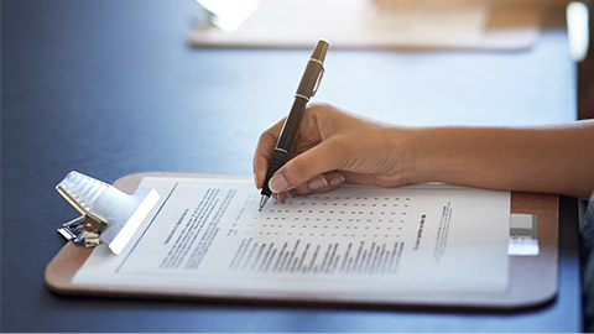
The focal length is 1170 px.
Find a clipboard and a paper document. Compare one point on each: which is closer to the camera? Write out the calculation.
Clipboard: at (516, 298), depth ≈ 67.8 cm
Paper document: at (313, 240), depth ≈ 74.8 cm
Compare the depths: 67.8 < 74.8
Closer: clipboard
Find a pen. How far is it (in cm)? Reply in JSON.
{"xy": [296, 114], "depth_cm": 83.7}
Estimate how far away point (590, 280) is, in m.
0.693
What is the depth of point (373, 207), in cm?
79.1
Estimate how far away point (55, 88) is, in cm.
106.7
